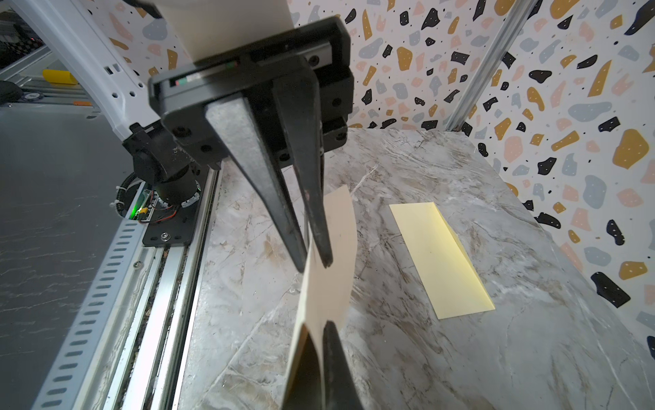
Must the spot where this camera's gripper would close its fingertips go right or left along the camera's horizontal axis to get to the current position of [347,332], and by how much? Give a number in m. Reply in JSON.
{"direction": "right", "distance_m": 0.038}

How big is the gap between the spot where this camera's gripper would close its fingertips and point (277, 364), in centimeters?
25.6

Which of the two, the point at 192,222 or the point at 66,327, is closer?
the point at 66,327

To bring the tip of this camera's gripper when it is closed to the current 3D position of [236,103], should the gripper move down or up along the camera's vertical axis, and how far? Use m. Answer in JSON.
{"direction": "up", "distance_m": 0.091}

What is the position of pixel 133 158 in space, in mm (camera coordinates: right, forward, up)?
(-264, 321, 58)

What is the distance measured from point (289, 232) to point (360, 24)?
2.062ft

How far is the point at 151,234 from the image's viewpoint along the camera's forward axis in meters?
0.375

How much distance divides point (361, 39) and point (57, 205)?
2.296 feet

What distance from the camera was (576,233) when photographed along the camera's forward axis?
0.486m

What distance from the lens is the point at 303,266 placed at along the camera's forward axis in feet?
0.325

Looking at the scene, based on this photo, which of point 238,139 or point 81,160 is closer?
point 238,139

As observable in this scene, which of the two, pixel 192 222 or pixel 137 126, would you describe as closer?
pixel 137 126

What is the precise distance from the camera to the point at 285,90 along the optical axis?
4.04 inches

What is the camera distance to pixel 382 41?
0.589 meters

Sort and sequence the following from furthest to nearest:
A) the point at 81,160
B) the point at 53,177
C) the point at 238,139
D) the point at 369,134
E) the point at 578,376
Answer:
the point at 369,134, the point at 81,160, the point at 53,177, the point at 578,376, the point at 238,139

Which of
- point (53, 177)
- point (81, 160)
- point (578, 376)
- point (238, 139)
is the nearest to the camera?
point (238, 139)

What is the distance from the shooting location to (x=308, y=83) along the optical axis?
0.103 meters

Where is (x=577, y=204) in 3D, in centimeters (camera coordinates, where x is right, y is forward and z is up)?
(53.6, 48.4, -0.3)

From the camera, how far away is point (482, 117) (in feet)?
2.281

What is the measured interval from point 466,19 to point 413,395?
0.761 m

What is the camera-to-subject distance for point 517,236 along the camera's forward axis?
0.492 metres

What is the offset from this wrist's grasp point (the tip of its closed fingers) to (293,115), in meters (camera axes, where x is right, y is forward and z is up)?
(-0.012, 0.008, 0.087)

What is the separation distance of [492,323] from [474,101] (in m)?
0.621

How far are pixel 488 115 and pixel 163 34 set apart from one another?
0.865 metres

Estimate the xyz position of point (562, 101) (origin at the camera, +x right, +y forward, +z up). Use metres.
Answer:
(0.526, 0.503, 0.208)

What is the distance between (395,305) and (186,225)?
36.8 cm

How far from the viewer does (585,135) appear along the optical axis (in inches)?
18.39
